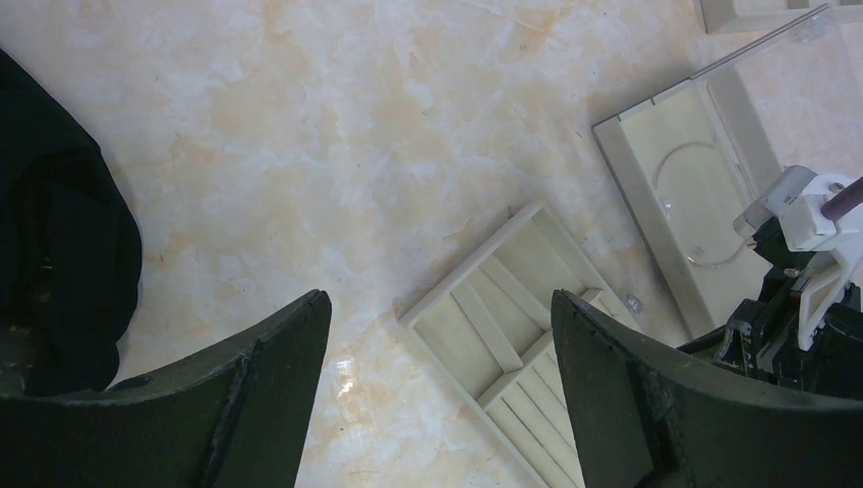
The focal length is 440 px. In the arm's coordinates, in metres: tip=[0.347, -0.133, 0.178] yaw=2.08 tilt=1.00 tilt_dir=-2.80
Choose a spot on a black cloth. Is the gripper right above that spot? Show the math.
Black cloth: pixel (70, 238)
Going straight down, the gripper lands at: (380, 297)
Gap right in the picture: about -0.168 m
Gap up in the picture: about 0.031 m
Picture right, in the arm's axes = (cos(yaw), sin(yaw)) = (cos(2.08), sin(2.08)) = (-0.487, 0.873)
Picture up, in the arm's axes = (-sin(yaw), cos(yaw)) = (-0.873, -0.487)
Move = gap right * picture right + gap up * picture up = -0.168 * (-0.487, 0.873) + 0.031 * (-0.873, -0.487) = (0.055, -0.162) m
Goal = tip + move = (0.347, -0.133) + (0.055, -0.162) = (0.402, -0.295) m
Length of the move = sqrt(0.055^2 + (-0.162)^2) = 0.171 m
Lined up (within 0.02 m)? 0.171 >= 0.02, so no
